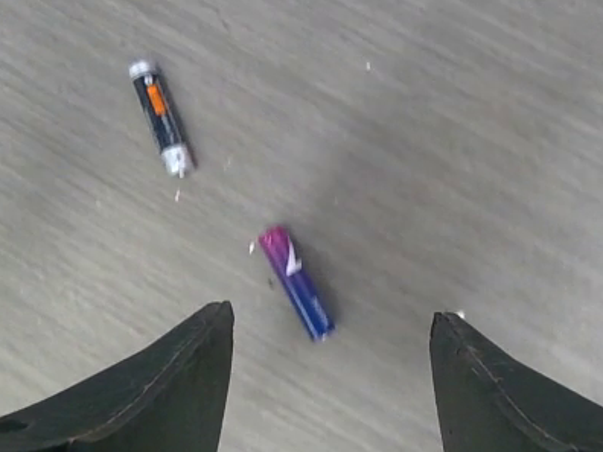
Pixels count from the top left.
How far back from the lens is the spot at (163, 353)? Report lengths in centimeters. 11.0
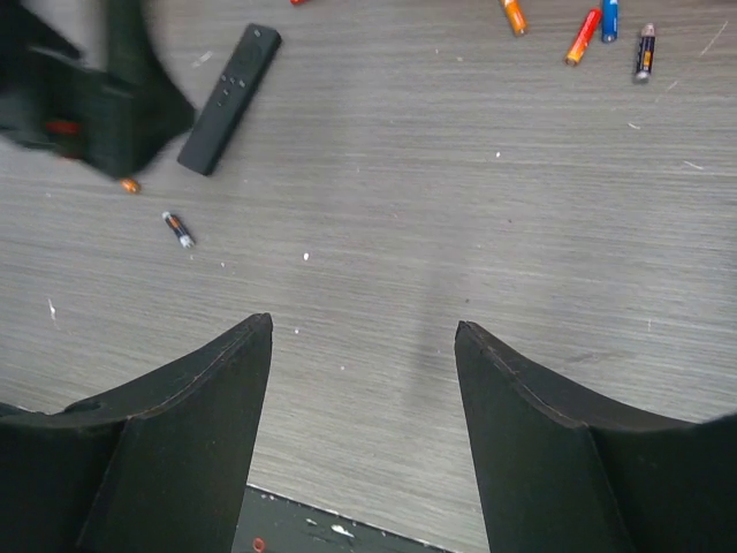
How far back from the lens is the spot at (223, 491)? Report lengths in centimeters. 10.5
